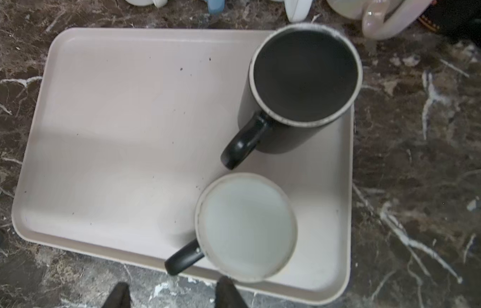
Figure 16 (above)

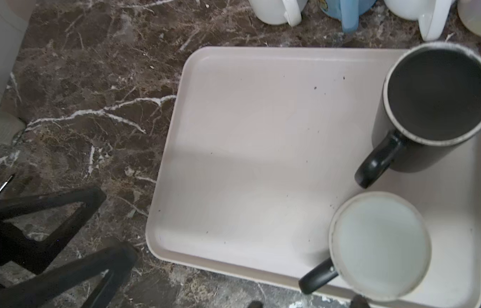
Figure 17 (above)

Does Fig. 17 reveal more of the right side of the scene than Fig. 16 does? no
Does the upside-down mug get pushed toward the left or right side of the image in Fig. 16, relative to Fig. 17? left
